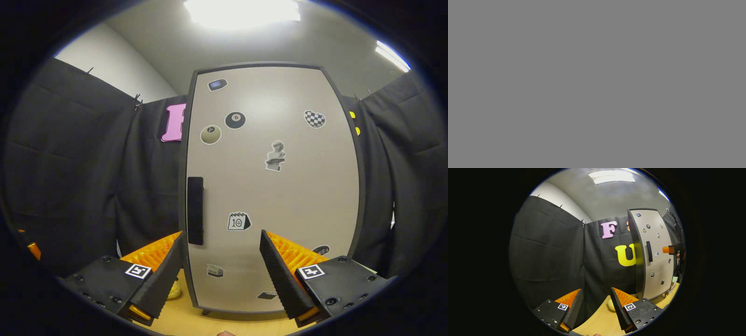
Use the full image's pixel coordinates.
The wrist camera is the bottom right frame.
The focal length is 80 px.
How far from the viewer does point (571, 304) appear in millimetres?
75

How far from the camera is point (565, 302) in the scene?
76mm

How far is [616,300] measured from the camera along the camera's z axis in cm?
8.4

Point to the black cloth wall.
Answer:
[548, 249]

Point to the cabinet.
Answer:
(653, 254)
